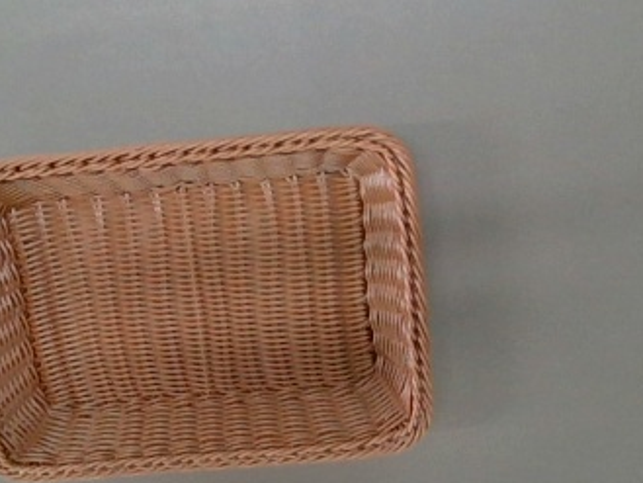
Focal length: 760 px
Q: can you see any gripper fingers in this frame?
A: No, there are no gripper fingers in view.
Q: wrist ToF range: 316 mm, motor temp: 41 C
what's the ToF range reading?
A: 316 mm
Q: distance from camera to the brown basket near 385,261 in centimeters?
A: Depth: 56.6 cm.
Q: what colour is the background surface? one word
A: Gray
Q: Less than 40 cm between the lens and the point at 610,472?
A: nope
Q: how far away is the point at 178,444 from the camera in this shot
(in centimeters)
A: Roughly 57.1 cm from the viewpoint.
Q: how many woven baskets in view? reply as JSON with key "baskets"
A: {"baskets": 1}
